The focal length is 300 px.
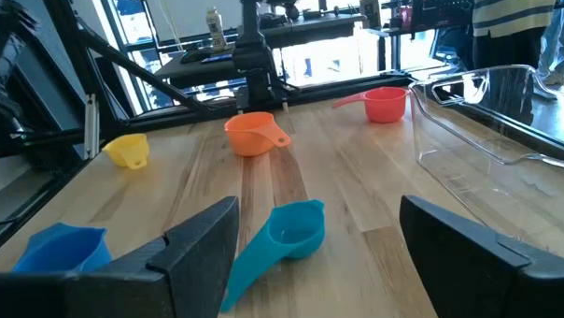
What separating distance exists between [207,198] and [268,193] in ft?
0.286

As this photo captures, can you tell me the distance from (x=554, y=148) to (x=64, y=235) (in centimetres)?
59.4

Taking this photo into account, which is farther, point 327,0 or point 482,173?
point 327,0

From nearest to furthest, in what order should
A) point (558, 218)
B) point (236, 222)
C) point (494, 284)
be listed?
point (494, 284)
point (236, 222)
point (558, 218)

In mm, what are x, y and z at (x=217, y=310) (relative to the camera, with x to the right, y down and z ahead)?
(-18, 43, 87)

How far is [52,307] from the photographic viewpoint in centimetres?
3.6

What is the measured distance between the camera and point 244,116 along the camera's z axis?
56.1 cm

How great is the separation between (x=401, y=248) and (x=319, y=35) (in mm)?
1027

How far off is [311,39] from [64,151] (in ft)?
2.903

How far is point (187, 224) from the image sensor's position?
0.082 meters

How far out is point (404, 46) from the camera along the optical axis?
3.236 m

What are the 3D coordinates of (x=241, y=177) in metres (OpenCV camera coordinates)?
(-0.062, 0.028, 0.470)

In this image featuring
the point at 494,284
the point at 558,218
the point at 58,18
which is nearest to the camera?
the point at 494,284

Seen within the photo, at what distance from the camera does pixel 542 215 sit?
0.297 meters

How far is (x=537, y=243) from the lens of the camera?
26.9 centimetres

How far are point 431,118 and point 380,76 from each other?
1.061ft

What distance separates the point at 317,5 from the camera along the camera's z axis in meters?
1.529

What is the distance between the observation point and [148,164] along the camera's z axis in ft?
1.864

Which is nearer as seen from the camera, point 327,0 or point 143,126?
point 143,126

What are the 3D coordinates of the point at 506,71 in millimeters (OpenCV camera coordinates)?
(341, -133, 442)

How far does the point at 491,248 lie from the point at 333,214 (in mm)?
293

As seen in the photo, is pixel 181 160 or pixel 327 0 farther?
pixel 327 0

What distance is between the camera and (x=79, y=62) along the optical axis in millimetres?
651
